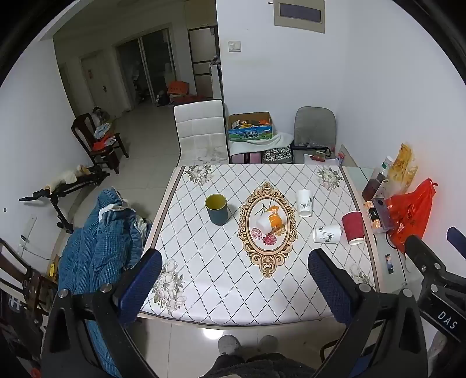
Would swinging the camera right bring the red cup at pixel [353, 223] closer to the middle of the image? Yes.
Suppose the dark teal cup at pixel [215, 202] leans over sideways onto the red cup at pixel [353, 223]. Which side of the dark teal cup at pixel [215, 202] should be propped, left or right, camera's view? Right.
